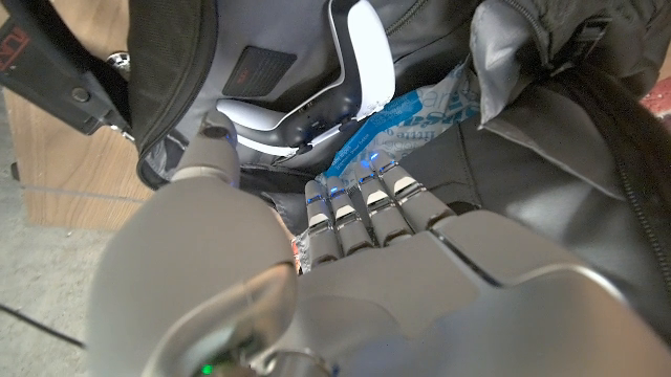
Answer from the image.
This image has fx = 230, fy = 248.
Quick one: how much further out is the spot at (408, 148) than the controller at (316, 95)? Use cm.
Answer: Around 8 cm.
Quick one: how much further out is the spot at (317, 97) than the spot at (502, 23)? Use cm.
Answer: Around 7 cm.
Quick one: how much further out is the spot at (308, 89) than the spot at (371, 16)? Use cm.
Answer: Around 9 cm.
Depth of the blue-printed wrapper at (419, 109) from the viewer? Use cm.
Answer: Around 24 cm.
How far from the camera would you say the spot at (93, 65) is? Use cm.
Answer: Around 16 cm.
